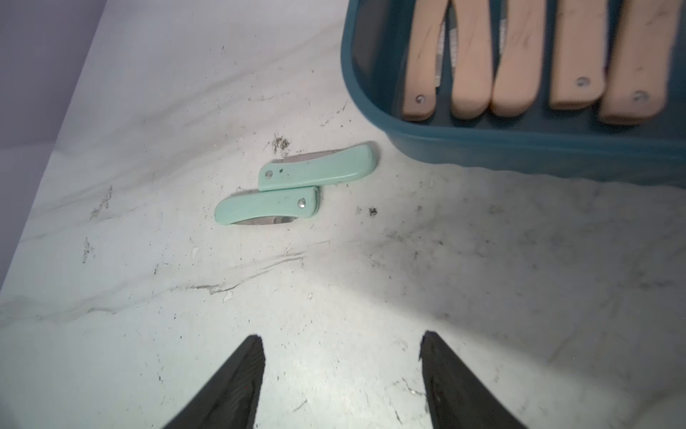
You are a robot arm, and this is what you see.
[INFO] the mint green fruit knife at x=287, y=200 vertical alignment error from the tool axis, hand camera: 12mm up
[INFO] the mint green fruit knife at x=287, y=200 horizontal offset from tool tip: 41mm left
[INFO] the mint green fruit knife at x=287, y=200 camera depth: 184mm
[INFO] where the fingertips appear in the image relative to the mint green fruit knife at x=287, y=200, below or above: below
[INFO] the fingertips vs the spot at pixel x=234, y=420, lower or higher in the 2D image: higher
